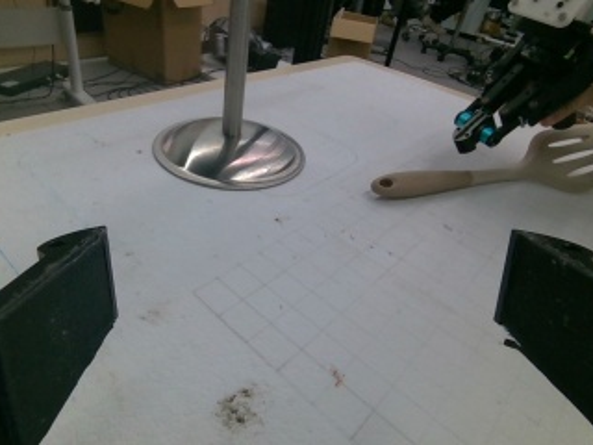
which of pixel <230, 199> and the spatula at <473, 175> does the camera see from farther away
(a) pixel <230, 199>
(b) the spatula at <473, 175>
b
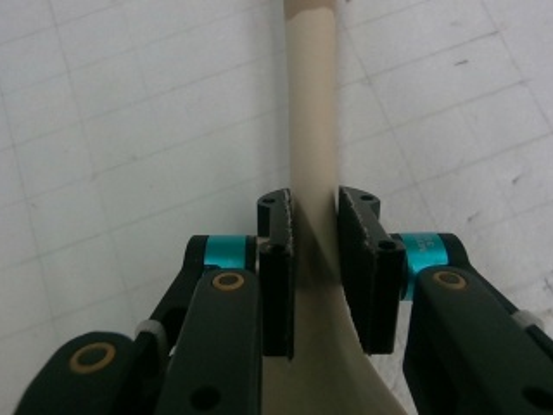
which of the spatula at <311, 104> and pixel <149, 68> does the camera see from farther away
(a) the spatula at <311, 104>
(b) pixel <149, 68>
b
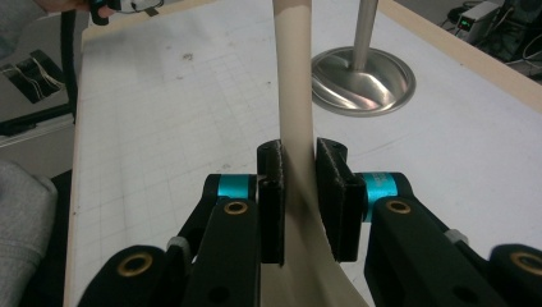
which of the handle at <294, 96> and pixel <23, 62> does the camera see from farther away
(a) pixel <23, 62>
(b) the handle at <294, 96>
a
